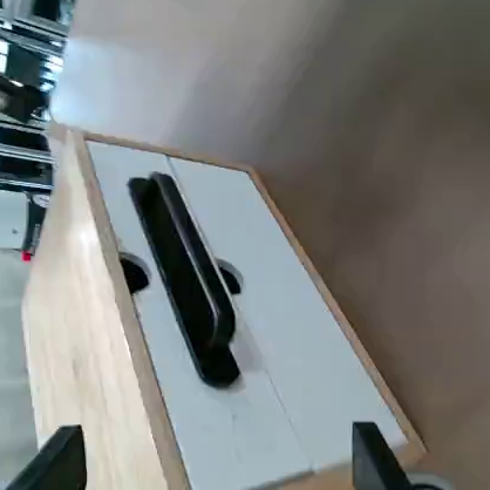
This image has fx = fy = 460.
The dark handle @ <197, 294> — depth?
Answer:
30.6cm
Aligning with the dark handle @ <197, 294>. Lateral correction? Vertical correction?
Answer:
2.6cm left / 1.8cm up
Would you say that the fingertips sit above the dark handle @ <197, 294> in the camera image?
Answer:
no
